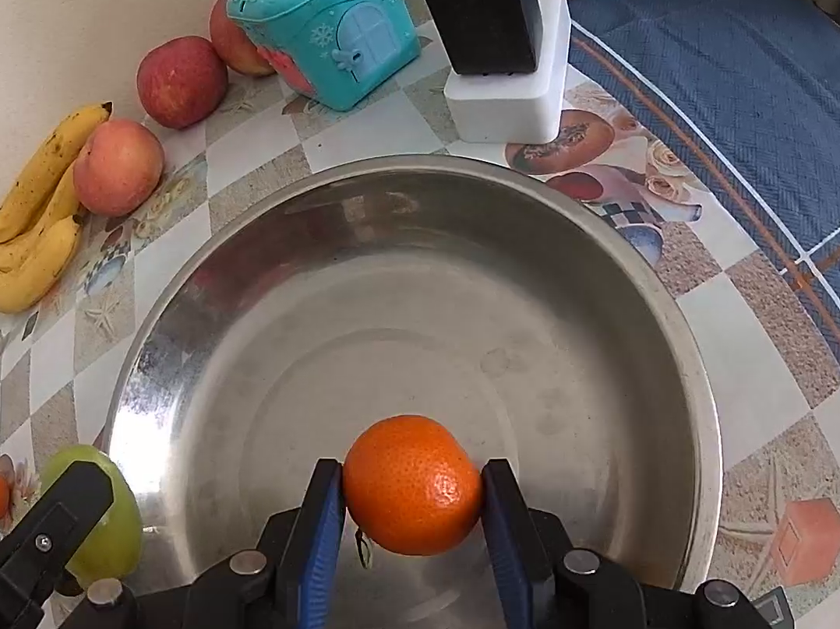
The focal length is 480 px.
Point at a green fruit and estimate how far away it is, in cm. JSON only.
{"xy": [108, 551], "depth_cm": 13.0}
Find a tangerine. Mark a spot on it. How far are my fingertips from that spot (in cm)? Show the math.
Where the fingertips would meet: at (411, 482), depth ≈ 12.9 cm
Tangerine: at (411, 484), depth ≈ 10.4 cm
Forward = object depth - fingertip depth = 10.4 - 12.9 = -2.5 cm
Right of the fingertips ≈ 0.0 cm
Down from the fingertips ≈ -0.7 cm
Distance = √(forward² + right² + down²) = √((-2.5)² + 0.0² + (-0.7)²) = 2.6 cm
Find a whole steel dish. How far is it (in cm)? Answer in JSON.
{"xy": [455, 291], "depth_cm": 18.6}
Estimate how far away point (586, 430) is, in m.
0.149
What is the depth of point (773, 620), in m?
0.103
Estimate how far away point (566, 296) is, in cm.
15.7
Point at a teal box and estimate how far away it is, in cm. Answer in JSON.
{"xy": [325, 14], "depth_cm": 19.4}
